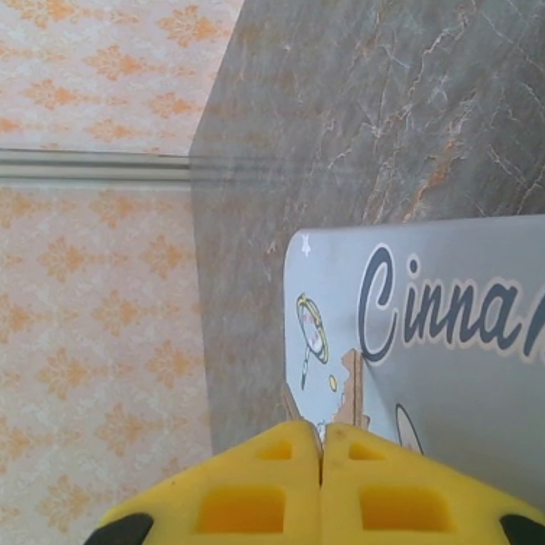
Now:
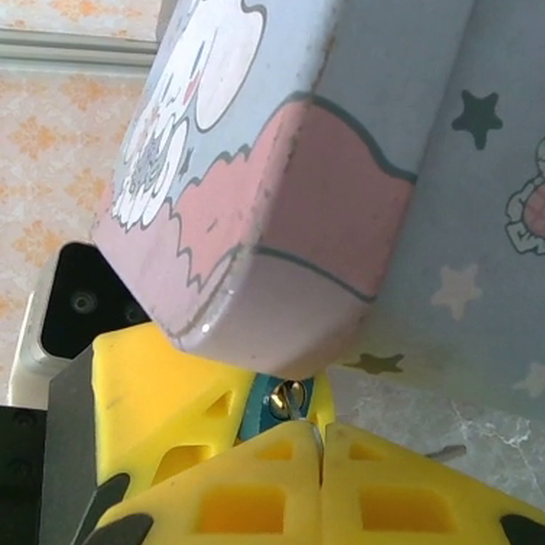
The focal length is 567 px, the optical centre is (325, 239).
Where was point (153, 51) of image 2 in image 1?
[185, 166]
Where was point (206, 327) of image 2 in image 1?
moved
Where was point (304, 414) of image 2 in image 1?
moved
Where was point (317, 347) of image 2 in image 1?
moved
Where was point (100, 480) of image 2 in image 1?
out of view
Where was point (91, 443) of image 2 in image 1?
out of view
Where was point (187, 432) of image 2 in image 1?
out of view
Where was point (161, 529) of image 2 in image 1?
on the gripper
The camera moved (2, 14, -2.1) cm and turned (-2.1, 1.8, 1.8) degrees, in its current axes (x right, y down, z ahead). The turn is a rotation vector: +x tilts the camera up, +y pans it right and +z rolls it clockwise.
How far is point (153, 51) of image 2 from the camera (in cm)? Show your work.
Match in image 1: (185, 166)
Lens distortion: small
With the camera's turn undone = (185, 166) rotated by (2.1, -1.8, -1.8) degrees = (163, 149)
Parallax in y = 149 - 51 = 98 px
Pixels from centre = 149 - 239 = -90 px
Depth = (focal length * move down - pixels from centre * move ahead) / parallax = (567 * 14 - (-90) * (-2.1)) / 98 = (7938 - 189) / 98 = 7749 / 98 = 79.1 cm
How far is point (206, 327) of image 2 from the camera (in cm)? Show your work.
Match in image 1: it moved, so can't triangulate
Depth ~ 6.4 cm
